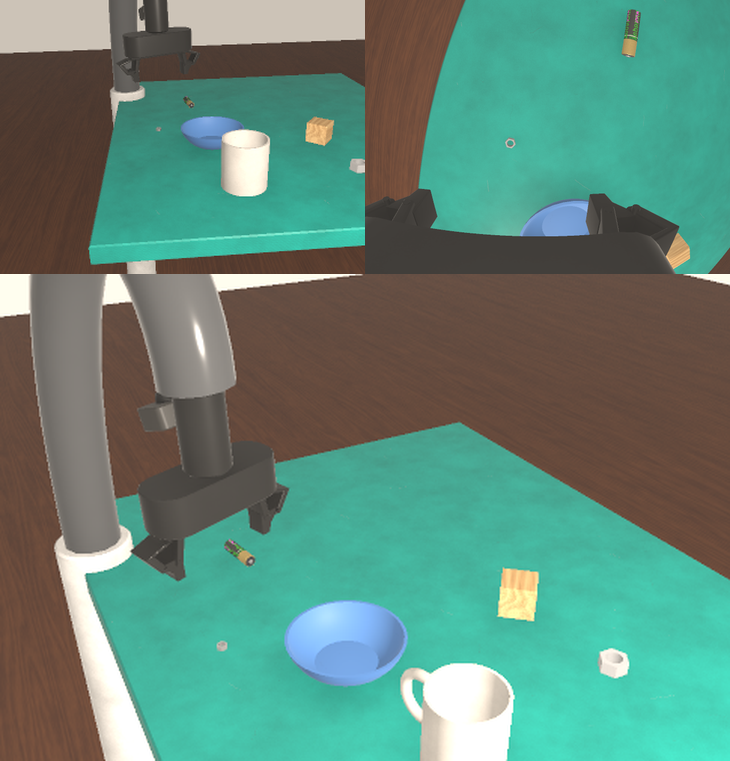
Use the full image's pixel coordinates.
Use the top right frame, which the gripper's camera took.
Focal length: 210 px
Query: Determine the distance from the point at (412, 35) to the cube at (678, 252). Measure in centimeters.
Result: approx 115 cm
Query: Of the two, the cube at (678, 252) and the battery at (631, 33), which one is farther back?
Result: The cube.
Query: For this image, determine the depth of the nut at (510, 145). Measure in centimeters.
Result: 22 cm.
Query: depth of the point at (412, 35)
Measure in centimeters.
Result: Roughly 76 cm from the viewpoint.
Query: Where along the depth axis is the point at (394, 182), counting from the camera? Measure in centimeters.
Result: Depth: 96 cm.
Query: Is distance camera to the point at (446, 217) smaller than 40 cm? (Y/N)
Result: Y
